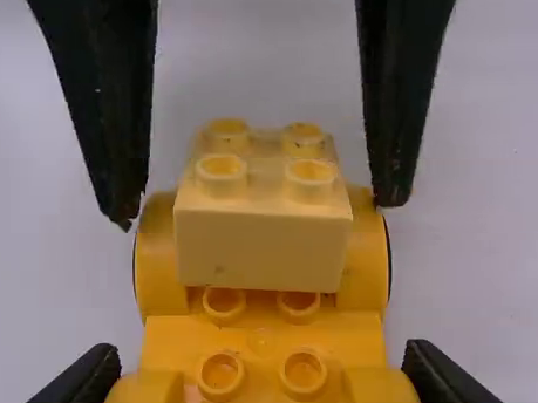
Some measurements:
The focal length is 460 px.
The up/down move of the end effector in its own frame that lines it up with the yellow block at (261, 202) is 4 cm up.
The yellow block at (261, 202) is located 4 cm from the end effector's fingertips.
